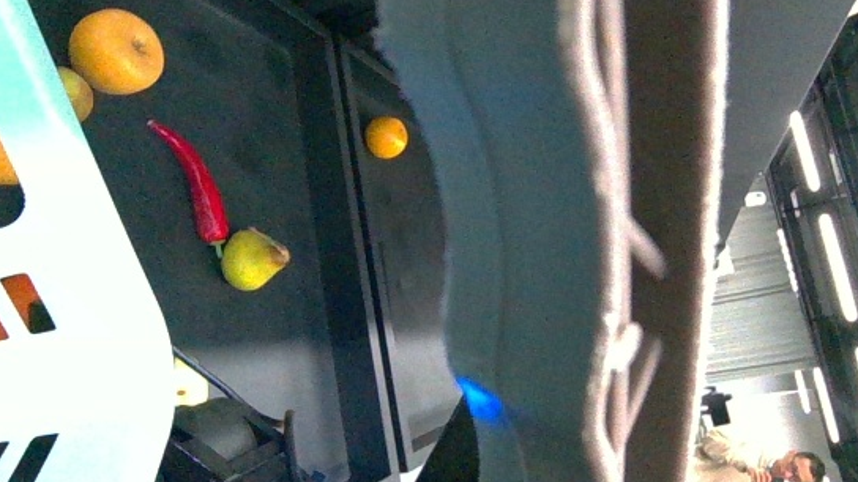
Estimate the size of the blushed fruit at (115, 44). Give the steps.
Real size: about 8.1 cm
Edges: (115, 8), (115, 93)
Size in pixels = 93 - 8 = 85 px
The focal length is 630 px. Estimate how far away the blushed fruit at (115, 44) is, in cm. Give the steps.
Depth = focal length * real size / size in pixels = 630 * 8.1 / 85 = 60.0 cm
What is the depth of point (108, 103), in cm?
63.4
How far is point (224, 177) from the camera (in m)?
0.770
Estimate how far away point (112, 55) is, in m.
0.584
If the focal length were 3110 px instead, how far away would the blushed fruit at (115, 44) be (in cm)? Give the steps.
Depth = focal length * real size / size in pixels = 3110 * 8.1 / 85 = 296.4 cm
